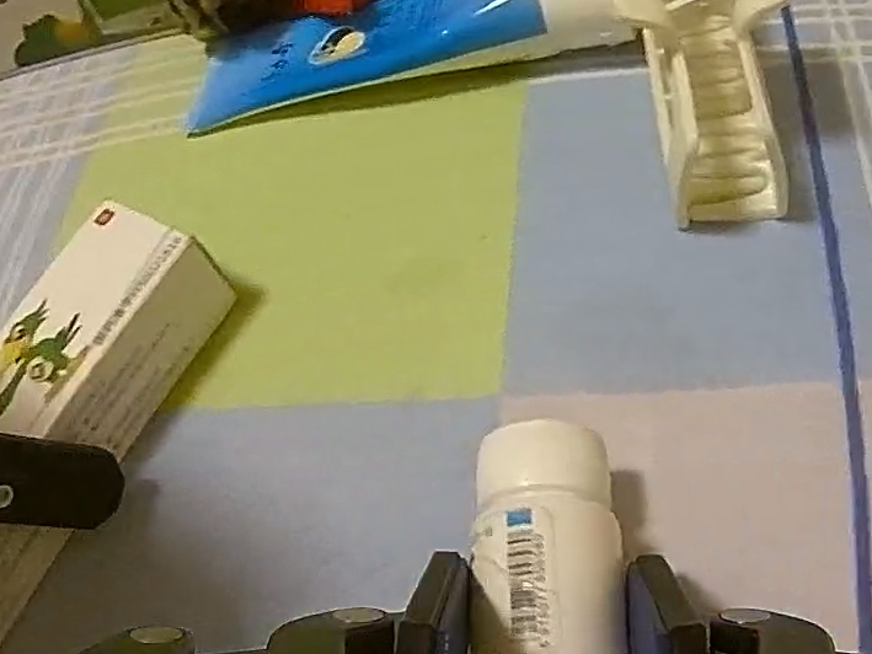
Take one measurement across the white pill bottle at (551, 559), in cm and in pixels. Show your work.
Actual span ≈ 2.3 cm
Opposite edges: (469, 562), (624, 557)
Apparent span = sqrt((624 - 469)^2 + (562 - 557)^2) = 155 px
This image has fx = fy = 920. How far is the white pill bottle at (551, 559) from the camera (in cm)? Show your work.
Depth = focal length * actual span / apparent span = 920 * 2.3 / 155 = 13.7 cm
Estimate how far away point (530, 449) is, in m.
0.143
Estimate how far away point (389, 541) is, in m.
0.184
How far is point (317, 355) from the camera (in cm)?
21.0
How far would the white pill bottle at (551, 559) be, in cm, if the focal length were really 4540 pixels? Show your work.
Depth = focal length * actual span / apparent span = 4540 * 2.3 / 155 = 67.4 cm
